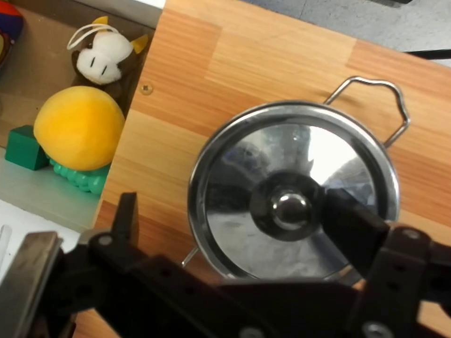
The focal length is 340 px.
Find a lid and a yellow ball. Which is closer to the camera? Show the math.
Lid: at (291, 150), depth ~ 15.4 cm
Yellow ball: at (78, 125), depth ~ 24.5 cm
Compare the depths: 15.4 < 24.5
Closer to the camera: lid
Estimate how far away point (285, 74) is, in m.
0.196
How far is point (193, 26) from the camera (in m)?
0.202
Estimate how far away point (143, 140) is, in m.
0.215
